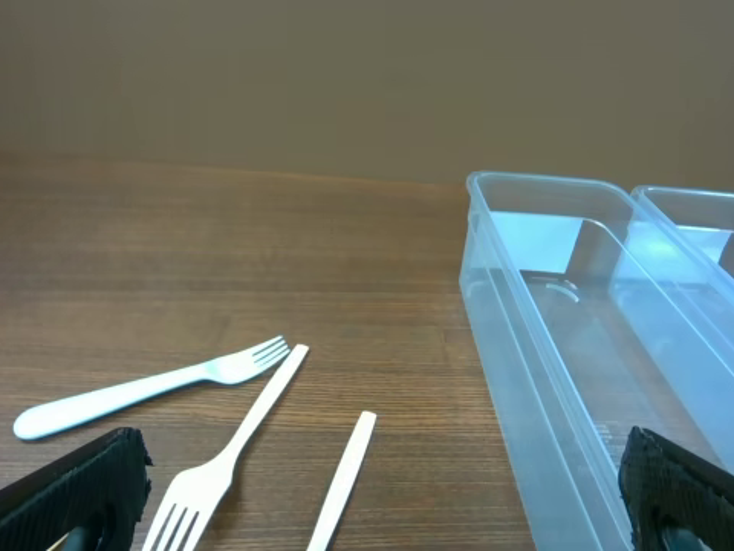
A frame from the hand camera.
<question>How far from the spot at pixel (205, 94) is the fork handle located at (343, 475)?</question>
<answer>~45.8 cm</answer>
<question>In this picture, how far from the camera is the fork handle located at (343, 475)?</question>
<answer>~27.5 cm</answer>
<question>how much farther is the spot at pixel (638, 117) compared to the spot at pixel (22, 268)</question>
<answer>~16.8 cm</answer>
